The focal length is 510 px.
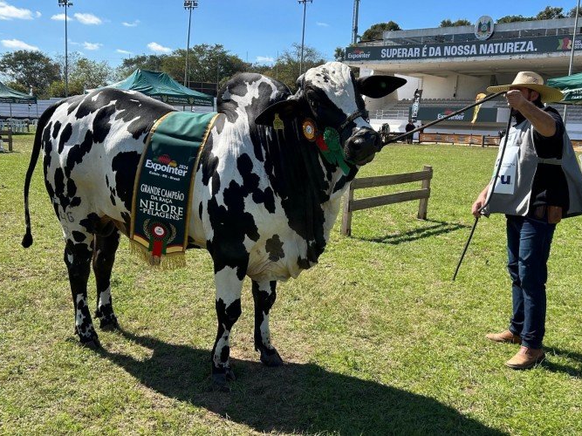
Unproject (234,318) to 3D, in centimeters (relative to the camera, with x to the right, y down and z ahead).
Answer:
(-39, 69, 346)

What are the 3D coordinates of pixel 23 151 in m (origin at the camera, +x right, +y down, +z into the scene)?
(-10.04, -2.51, 18.79)

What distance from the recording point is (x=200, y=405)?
3.34m

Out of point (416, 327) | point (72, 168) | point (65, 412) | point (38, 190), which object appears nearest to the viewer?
point (65, 412)

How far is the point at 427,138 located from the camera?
39458 mm

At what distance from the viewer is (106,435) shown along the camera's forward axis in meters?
3.00

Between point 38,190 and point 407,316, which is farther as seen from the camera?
point 38,190

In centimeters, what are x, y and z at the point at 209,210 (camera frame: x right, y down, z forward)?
(-53, -5, 327)

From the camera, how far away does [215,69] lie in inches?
3093

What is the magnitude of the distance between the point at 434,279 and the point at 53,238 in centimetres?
512

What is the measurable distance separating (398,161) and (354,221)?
38.7ft

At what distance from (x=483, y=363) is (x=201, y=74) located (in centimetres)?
7940

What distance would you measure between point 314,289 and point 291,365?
1.63 m

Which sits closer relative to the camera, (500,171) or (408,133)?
(408,133)

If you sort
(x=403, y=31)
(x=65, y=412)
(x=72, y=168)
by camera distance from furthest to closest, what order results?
(x=403, y=31) > (x=72, y=168) > (x=65, y=412)

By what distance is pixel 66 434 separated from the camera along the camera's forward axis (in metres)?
2.98

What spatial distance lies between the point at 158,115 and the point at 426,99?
50026 mm

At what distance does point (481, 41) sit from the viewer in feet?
143

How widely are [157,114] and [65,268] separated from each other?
299cm

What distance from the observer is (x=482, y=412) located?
343cm

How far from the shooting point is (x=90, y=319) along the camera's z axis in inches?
162

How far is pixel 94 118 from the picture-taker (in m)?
3.80

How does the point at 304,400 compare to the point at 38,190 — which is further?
the point at 38,190
